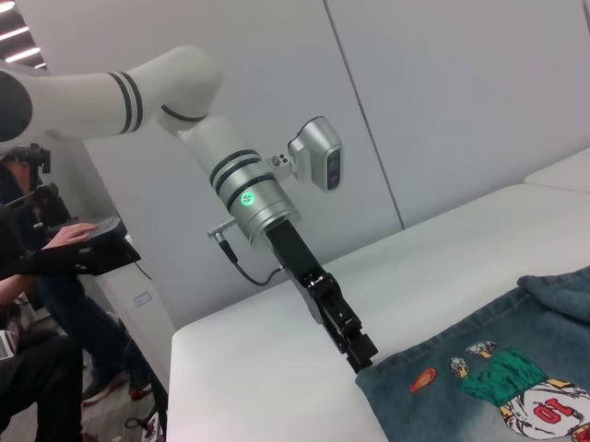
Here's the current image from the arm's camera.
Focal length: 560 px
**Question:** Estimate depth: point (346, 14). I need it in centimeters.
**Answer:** About 81.5 centimeters.

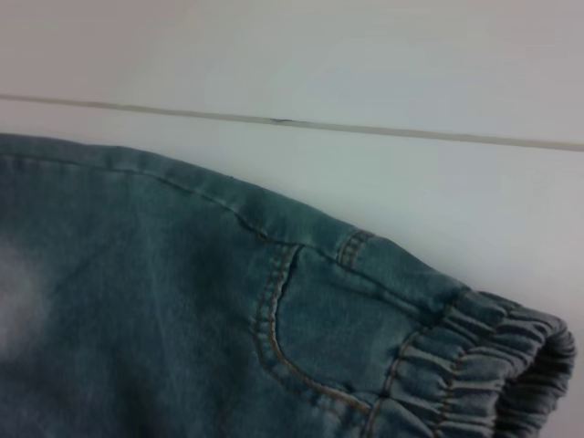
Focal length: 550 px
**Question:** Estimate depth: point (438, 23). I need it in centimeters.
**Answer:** About 35.7 centimeters.

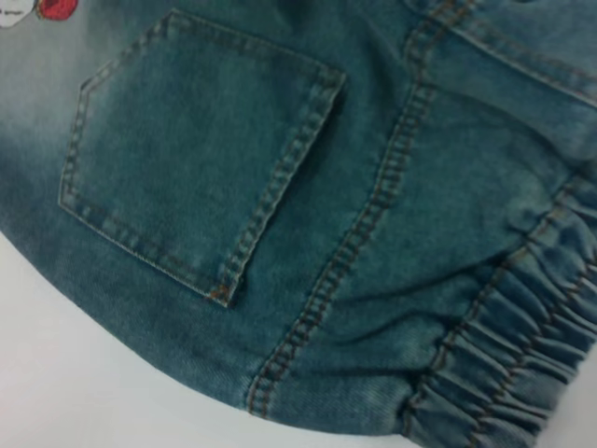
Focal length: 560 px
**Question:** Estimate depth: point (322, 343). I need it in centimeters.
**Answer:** About 23.3 centimeters.

